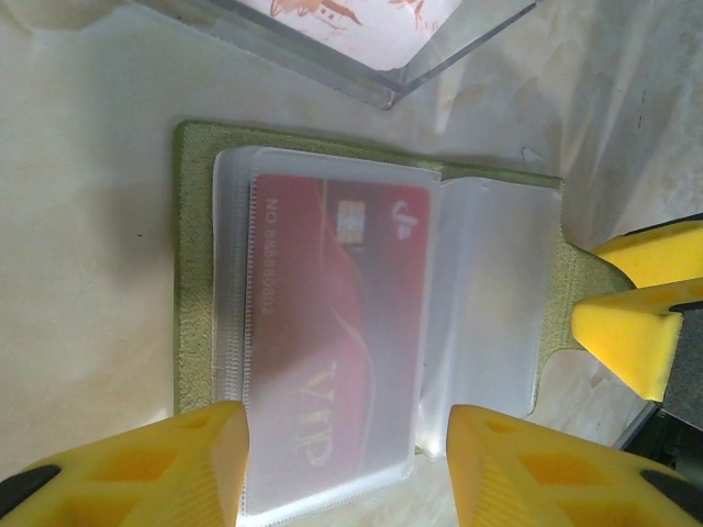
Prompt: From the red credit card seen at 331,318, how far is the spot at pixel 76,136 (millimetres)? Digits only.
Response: 69

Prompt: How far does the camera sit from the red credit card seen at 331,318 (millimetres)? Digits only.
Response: 112

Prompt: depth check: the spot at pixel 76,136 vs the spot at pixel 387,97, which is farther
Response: spot at pixel 387,97

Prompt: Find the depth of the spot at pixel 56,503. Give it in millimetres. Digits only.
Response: 56

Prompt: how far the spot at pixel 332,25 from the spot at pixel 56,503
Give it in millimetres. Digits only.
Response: 102

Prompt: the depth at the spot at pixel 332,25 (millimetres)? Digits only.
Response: 98

